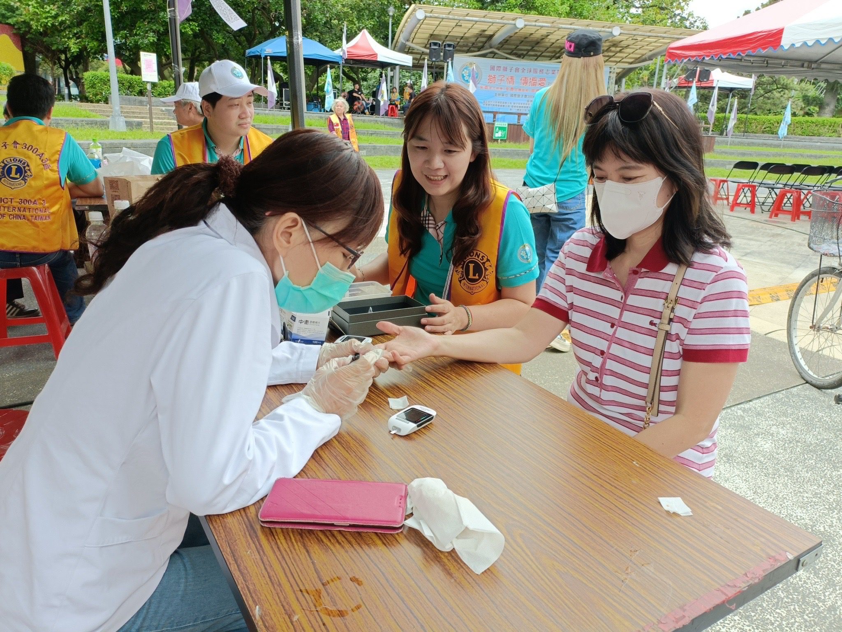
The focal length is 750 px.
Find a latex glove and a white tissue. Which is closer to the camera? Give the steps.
Latex glove: pixel (340, 384), depth ≈ 109.5 cm
White tissue: pixel (453, 523), depth ≈ 85.6 cm
Comparison: 85.6 < 109.5
Closer: white tissue
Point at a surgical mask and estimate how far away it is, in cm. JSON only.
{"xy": [317, 288], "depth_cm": 109.7}
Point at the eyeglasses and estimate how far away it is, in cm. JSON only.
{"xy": [624, 108], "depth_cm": 115.7}
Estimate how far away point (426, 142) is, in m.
1.561
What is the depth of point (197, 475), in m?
0.836
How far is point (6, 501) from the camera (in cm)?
84.4
